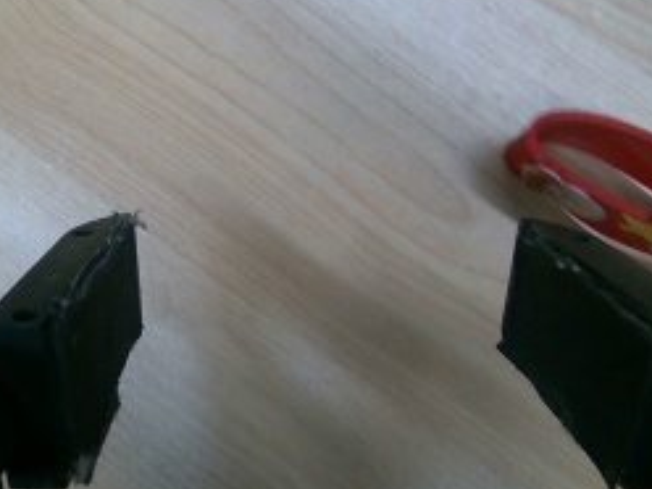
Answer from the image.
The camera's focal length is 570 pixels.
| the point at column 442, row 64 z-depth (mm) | 128 |
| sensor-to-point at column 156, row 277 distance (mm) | 127 |
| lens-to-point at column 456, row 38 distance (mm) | 129 |
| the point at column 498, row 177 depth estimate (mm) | 129 |
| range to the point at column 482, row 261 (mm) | 129 |
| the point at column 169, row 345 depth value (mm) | 127 |
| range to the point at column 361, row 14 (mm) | 128 |
